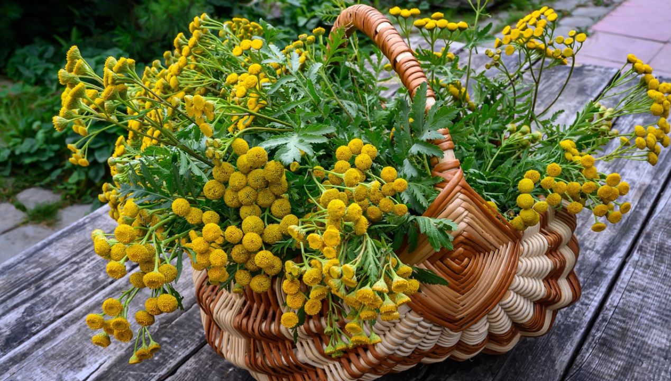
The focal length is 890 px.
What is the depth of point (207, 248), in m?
0.56
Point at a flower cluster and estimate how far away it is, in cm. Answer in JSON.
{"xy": [331, 247], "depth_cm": 54.7}
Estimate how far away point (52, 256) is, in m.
0.86
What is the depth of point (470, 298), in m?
0.62
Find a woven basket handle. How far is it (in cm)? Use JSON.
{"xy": [398, 63], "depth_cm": 66.6}
